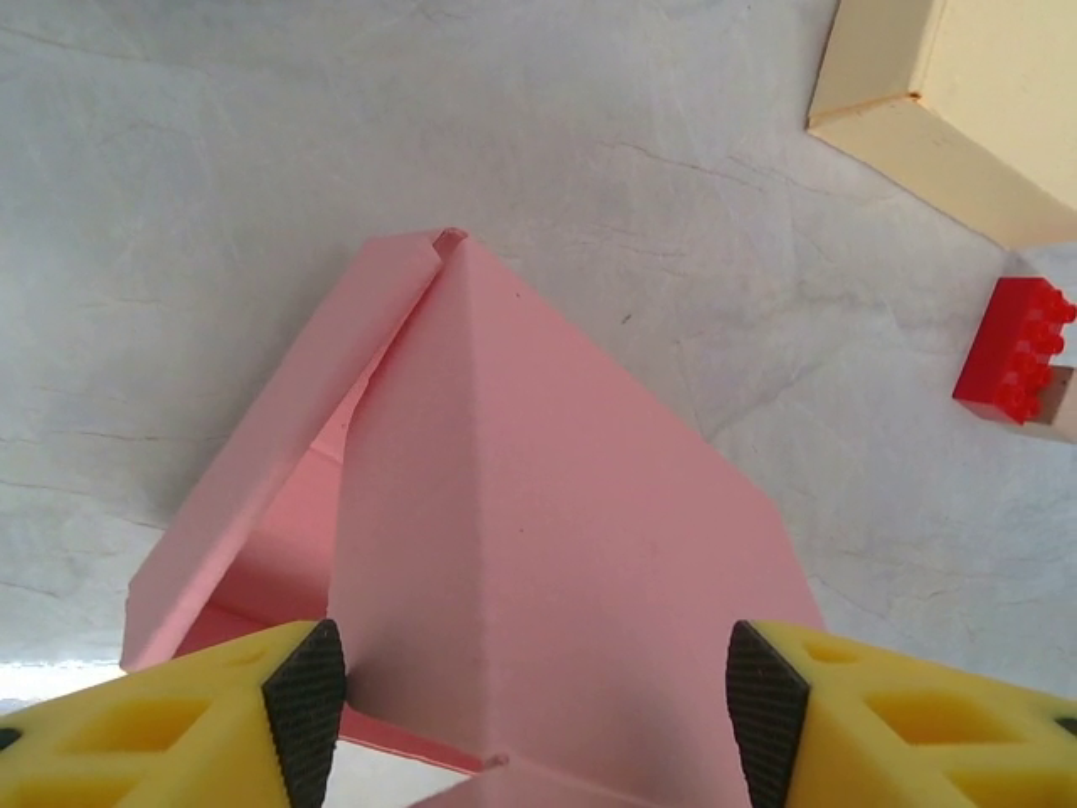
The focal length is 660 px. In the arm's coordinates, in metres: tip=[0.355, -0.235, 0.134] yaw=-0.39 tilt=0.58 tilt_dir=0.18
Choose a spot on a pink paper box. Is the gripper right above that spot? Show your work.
Pink paper box: at (551, 556)
Spot straight below the gripper: (534, 656)
Offset right in the image ≈ 0.009 m
Offset up in the image ≈ 0.010 m
Image right, in the arm's axes = (cos(yaw), sin(yaw)) = (cos(-0.39), sin(-0.39)) = (0.925, -0.380)
Image up, in the arm's axes = (-sin(yaw), cos(yaw)) = (0.380, 0.925)
Move = offset right × image right + offset up × image up = 0.009 × (0.925, -0.380) + 0.010 × (0.380, 0.925) = (0.012, 0.006) m
New position = tip + move = (0.355, -0.235) + (0.012, 0.006) = (0.367, -0.229) m
Distance to move = √(0.012² + 0.006²) = 0.013 m
Lined up (within 0.02 m)? 0.013 < 0.02, so yes
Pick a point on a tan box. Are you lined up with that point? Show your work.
Tan box: at (951, 93)
Spot straight below the gripper: (534, 656)
Offset right in the image ≈ 0.193 m
Offset up in the image ≈ 0.117 m
Image right, in the arm's axes = (cos(yaw), sin(yaw)) = (cos(-0.39), sin(-0.39)) = (0.925, -0.380)
Image up, in the arm's axes = (-sin(yaw), cos(yaw)) = (0.380, 0.925)
Move = offset right × image right + offset up × image up = 0.193 × (0.925, -0.380) + 0.117 × (0.380, 0.925) = (0.223, 0.035) m
New position = tip + move = (0.355, -0.235) + (0.223, 0.035) = (0.578, -0.200) m
Distance to move = √(0.223² + 0.035²) = 0.226 m
Lined up (within 0.02 m)? 0.226 ≥ 0.02, so no
